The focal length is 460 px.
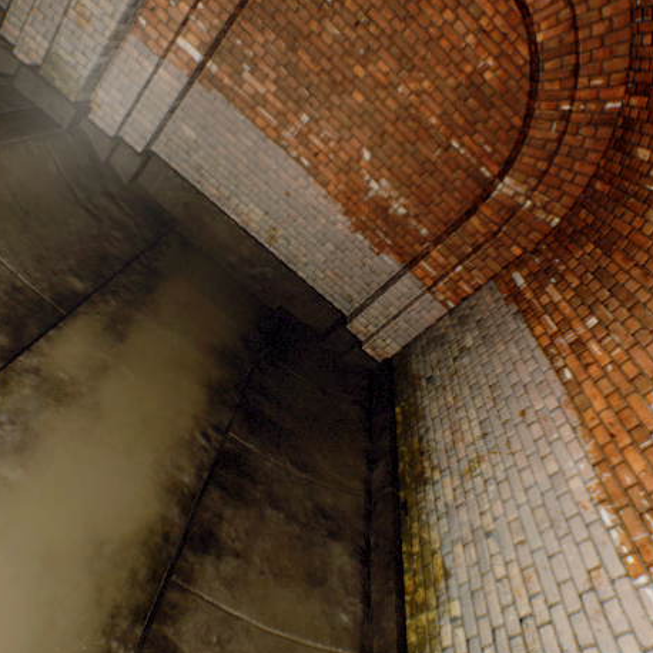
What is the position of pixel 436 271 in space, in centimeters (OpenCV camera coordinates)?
(127, -66, 534)

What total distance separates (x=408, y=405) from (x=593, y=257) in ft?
7.31

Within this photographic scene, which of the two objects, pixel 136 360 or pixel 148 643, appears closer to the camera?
pixel 148 643

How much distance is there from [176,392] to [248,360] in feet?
3.72

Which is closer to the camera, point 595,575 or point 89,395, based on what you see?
point 595,575

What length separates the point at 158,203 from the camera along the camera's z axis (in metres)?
5.41

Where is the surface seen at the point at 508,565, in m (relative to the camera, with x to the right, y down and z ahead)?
(1.10, 1.44, 2.96)

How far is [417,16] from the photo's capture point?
429cm

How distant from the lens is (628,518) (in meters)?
2.58

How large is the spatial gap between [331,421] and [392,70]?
3685 mm

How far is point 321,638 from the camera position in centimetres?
317

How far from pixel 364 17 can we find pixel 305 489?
14.8 feet

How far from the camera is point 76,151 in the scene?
14.5 feet

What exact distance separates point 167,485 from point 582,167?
467cm

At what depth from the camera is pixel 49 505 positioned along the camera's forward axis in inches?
109

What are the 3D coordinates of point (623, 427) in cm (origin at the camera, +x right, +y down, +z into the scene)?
(178, 59, 290)

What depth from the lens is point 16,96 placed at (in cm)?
415

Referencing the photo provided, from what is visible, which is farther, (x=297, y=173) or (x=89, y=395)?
(x=297, y=173)

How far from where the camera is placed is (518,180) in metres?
4.70

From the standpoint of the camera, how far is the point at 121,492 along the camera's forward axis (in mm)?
3137

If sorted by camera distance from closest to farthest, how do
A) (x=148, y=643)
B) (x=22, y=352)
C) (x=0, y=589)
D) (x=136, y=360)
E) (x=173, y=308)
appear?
(x=0, y=589) → (x=148, y=643) → (x=22, y=352) → (x=136, y=360) → (x=173, y=308)

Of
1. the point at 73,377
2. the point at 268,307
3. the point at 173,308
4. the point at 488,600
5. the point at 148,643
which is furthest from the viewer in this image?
the point at 268,307

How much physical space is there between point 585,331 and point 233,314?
3.54 metres
